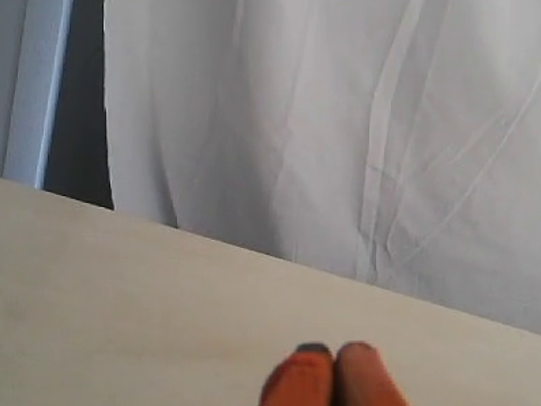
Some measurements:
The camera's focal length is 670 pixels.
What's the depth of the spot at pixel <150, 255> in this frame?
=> Estimated at 62.6 cm.
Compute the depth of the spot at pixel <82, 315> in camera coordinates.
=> I'd estimate 50.8 cm.
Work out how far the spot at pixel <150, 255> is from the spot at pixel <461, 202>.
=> Approximately 38.1 cm.
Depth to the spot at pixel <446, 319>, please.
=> It's 66.7 cm away.
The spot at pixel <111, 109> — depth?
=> Around 78.2 cm.
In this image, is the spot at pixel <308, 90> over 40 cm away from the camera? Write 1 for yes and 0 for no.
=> 1
